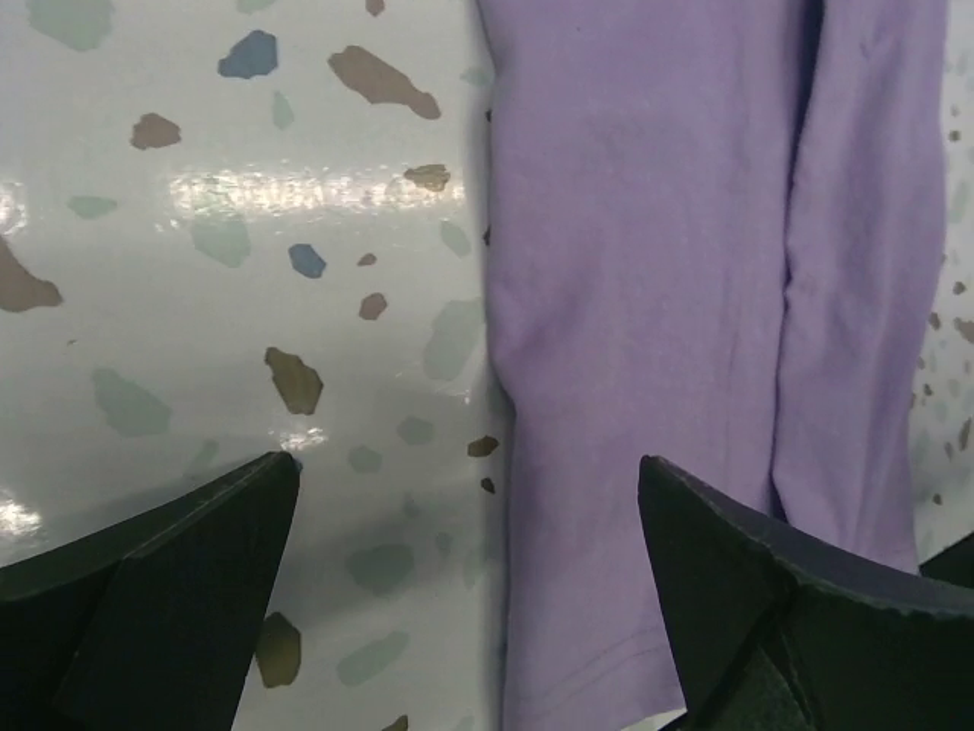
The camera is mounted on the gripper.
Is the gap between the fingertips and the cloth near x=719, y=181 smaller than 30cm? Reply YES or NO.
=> YES
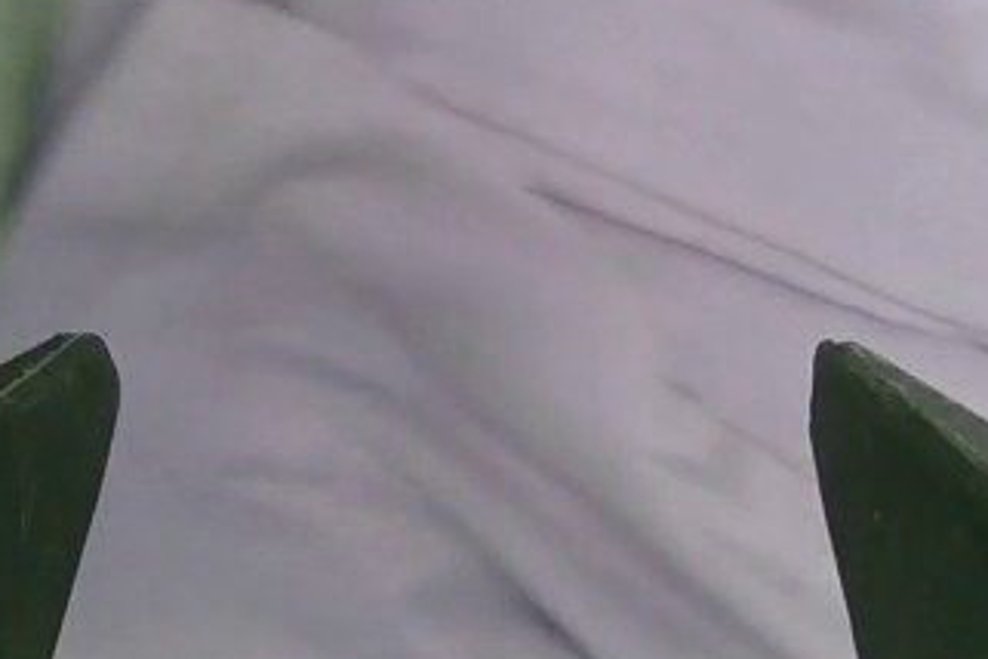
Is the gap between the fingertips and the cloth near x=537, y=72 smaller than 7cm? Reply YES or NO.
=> NO
